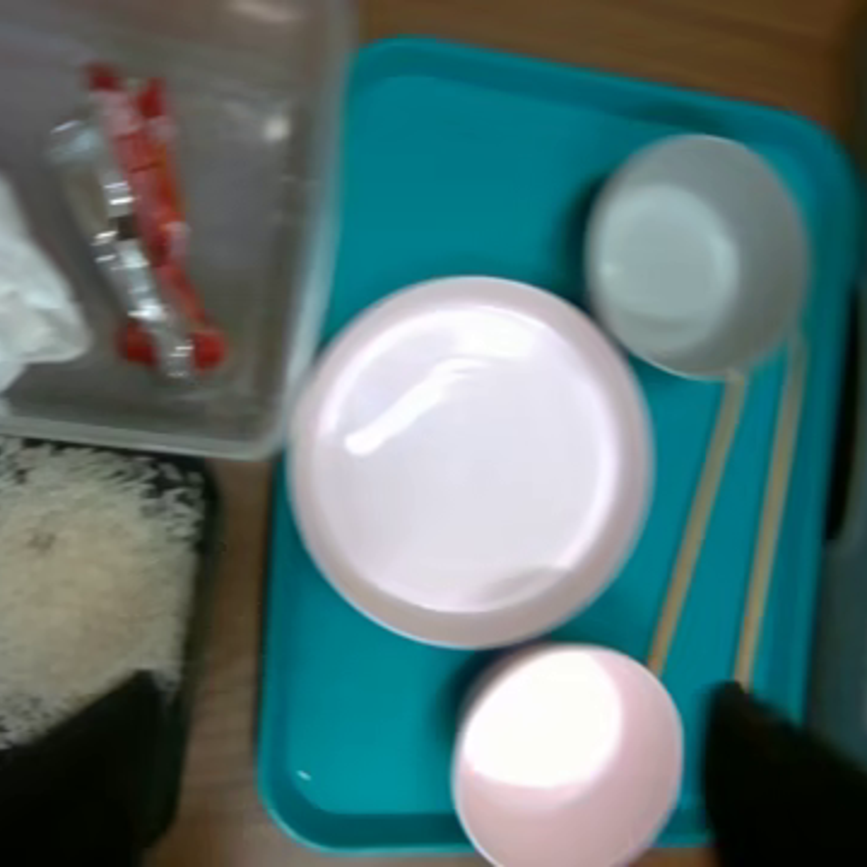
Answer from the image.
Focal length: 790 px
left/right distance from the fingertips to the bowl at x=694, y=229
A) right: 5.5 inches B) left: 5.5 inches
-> A
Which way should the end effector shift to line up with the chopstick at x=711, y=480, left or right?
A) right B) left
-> A
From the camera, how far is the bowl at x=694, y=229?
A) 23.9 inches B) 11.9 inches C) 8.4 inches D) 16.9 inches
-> D
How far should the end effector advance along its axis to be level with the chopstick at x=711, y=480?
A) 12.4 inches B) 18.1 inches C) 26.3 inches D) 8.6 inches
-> A
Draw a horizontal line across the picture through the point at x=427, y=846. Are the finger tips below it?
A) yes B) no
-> B
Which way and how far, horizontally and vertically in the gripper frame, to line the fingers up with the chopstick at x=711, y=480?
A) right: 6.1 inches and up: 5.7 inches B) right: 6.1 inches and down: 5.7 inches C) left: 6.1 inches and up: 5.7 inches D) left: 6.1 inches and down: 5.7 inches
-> B
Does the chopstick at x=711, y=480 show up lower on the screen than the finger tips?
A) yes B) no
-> B
